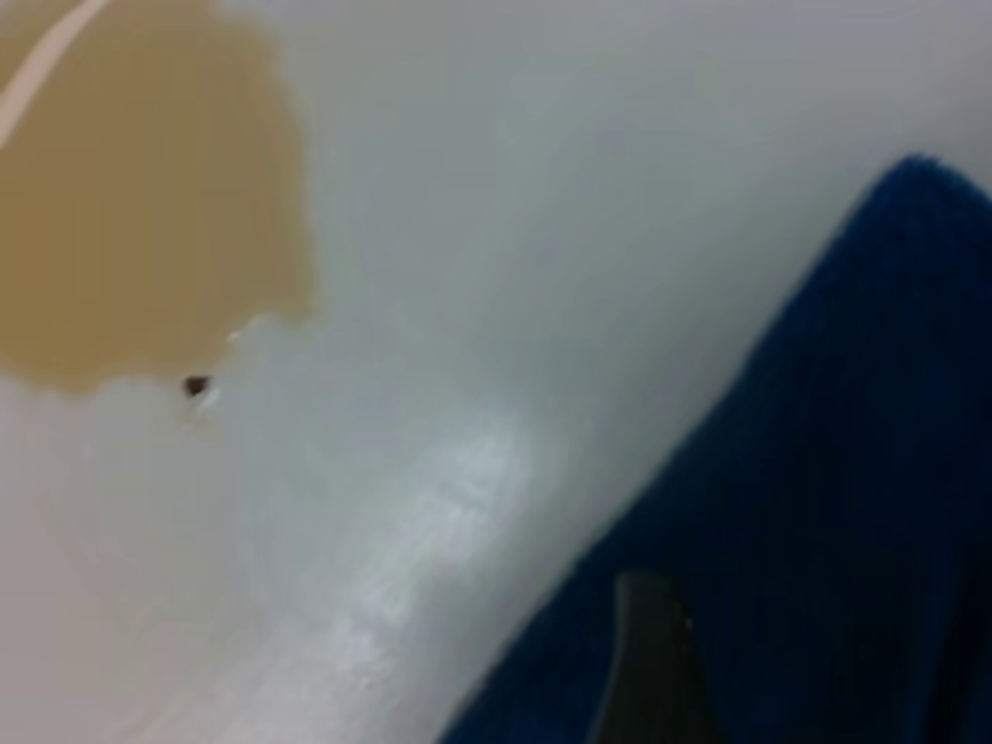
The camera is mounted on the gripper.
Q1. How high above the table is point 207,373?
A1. 0.0 centimeters

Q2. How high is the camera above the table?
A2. 16.2 centimeters

